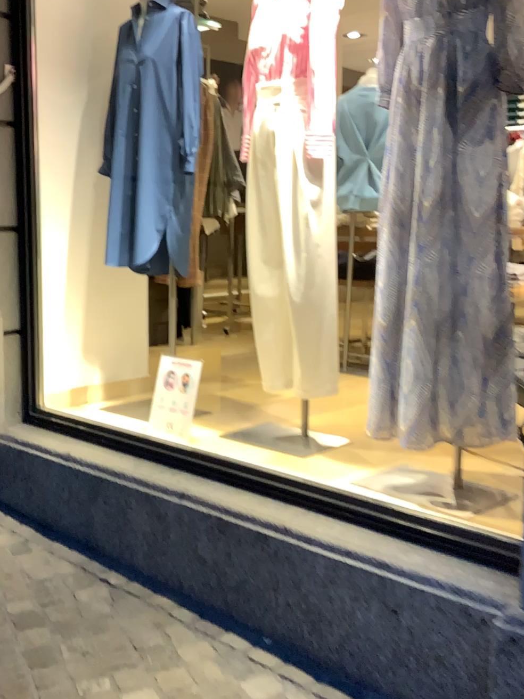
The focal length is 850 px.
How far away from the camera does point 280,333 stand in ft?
10.1

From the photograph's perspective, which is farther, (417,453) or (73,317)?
(73,317)

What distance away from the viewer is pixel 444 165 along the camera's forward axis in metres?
2.39

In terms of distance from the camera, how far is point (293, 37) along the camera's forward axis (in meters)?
2.81

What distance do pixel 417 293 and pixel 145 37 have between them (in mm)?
1605

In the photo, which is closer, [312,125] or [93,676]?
[93,676]

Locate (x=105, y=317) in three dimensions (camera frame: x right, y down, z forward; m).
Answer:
(-0.69, -0.14, 3.74)

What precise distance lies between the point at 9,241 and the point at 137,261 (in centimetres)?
50

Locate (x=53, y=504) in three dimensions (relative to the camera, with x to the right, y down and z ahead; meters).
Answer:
(-0.76, 0.56, 3.09)

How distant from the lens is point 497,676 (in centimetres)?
196

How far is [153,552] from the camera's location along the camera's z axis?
276 centimetres

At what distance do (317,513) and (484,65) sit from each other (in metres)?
1.32

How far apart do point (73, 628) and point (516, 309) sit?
4.91 ft

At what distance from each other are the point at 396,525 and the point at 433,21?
4.51ft

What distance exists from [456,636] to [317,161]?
5.04ft

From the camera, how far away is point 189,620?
8.30 feet

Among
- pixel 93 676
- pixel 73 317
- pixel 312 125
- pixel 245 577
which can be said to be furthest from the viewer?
pixel 73 317

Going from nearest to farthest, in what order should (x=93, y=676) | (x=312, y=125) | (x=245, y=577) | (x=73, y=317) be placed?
(x=93, y=676) → (x=245, y=577) → (x=312, y=125) → (x=73, y=317)

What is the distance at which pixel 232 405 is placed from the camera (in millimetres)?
3605

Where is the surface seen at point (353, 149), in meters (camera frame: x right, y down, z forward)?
(0.47, -1.04, 4.42)

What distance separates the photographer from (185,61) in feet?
10.5

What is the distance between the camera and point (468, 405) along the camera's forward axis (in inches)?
96.5

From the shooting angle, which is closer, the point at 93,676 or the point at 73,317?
the point at 93,676
